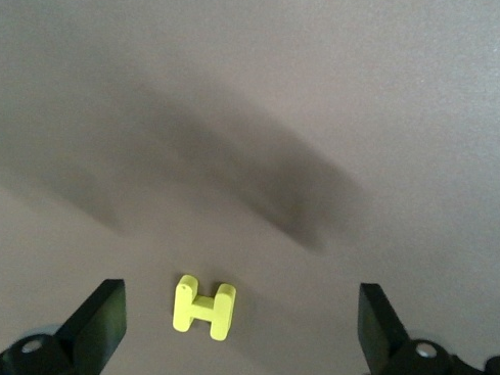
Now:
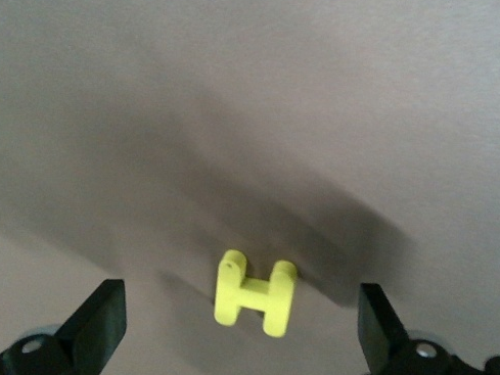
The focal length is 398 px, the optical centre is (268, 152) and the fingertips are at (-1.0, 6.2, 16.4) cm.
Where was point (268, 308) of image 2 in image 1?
[213, 318]
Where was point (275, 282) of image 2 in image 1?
[219, 299]
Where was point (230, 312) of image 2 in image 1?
[185, 321]
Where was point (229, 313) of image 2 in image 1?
[184, 322]
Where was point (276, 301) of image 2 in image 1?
[220, 313]
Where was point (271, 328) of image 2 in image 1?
[216, 334]
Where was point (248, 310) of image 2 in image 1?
[198, 320]
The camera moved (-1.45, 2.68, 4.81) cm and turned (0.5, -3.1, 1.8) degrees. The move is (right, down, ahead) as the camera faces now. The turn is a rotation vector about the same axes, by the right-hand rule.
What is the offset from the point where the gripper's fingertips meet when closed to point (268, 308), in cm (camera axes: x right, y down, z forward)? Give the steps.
In image 1: (213, 318)
Lens distortion: small
Corrected for the turn = (213, 318) rotated by (-0.5, 3.1, -1.8) degrees = (240, 322)
Shift in x = 240 − 268 = -28 px
Pixels from centre = 240 − 268 = -28 px
Depth = (focal length × move right − pixels from centre × move ahead) / shift = (398 × (-1.45) − (-28) × 4.81) / (-28) = (-577.1 − (-134.68)) / (-28) = -442.42 / (-28) = 15.8 cm
Right of the camera = (x − centre x) × depth / focal length = (268 − 268) × 15.8 / 398 = 0.0 cm
Down from the camera = (y − centre y) × depth / focal length = (308 − 152) × 15.8 / 398 = 6.2 cm
Offset = (right, down, depth) − fingertips = (0.0, 6.2, 15.8) − (-1.0, 6.2, 16.4) = (1.0, 0.0, -0.6) cm
Between the fingers? yes
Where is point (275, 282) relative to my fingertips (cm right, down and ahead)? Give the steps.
In image 1: (219, 299)
Lens distortion: small
Corrected for the turn = (219, 299) rotated by (-0.5, 3.1, -1.8) degrees = (245, 303)
Shift in x = 245 − 275 = -30 px
Pixels from centre = 245 − 268 = -23 px
Depth = (focal length × move right − pixels from centre × move ahead) / shift = (398 × (-1.45) − (-23) × 4.81) / (-30) = (-577.1 − (-110.63)) / (-30) = -466.47 / (-30) = 15.5 cm
Right of the camera = (x − centre x) × depth / focal length = (275 − 268) × 15.5 / 398 = 0.3 cm
Down from the camera = (y − centre y) × depth / focal length = (282 − 152) × 15.5 / 398 = 5.1 cm
Offset = (right, down, depth) − fingertips = (0.3, 5.1, 15.5) − (-1.0, 6.2, 16.4) = (1.3, -1.1, -0.9) cm
Between the fingers? maybe
